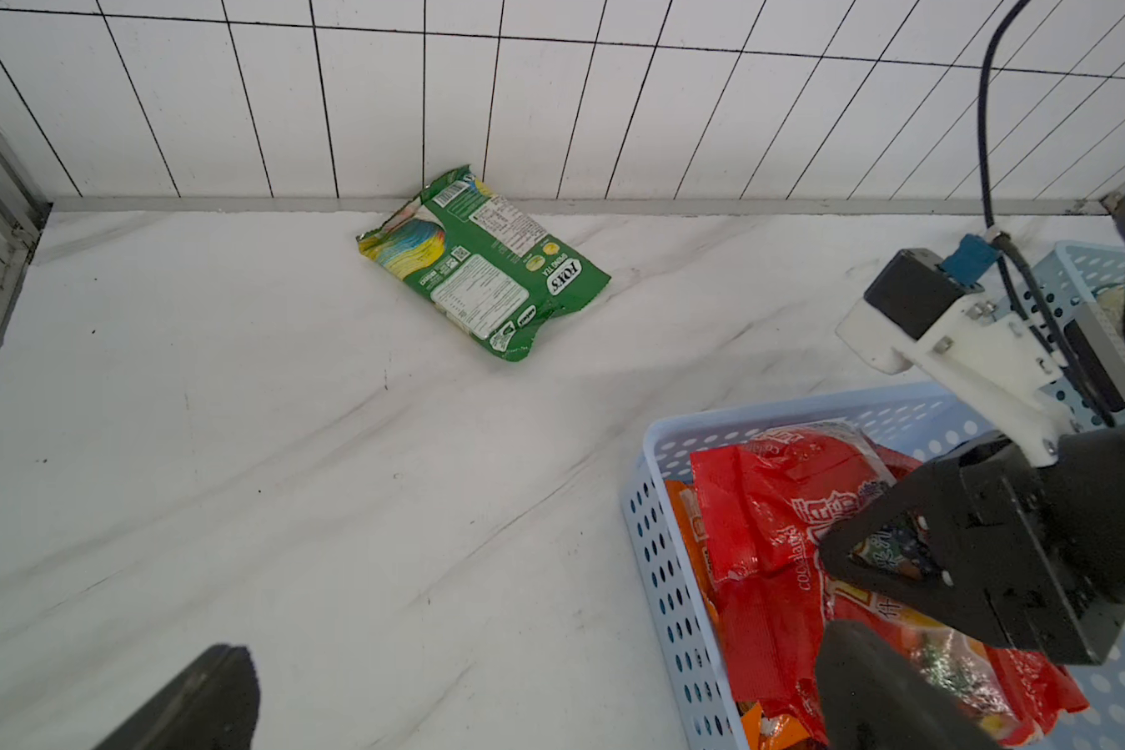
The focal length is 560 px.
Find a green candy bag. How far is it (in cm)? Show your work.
Position in the image: (462, 246)
Edge pixels: (406, 203), (552, 316)
Size in the image = √((552 - 406)² + (316 - 203)²) = 185 px
True size ≈ 16.0 cm
Depth = focal length × true size / size in the image = 560 × 16.0 / 185 = 48.4 cm
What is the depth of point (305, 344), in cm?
42.3
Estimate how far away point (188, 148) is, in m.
0.458
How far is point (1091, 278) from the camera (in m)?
0.505
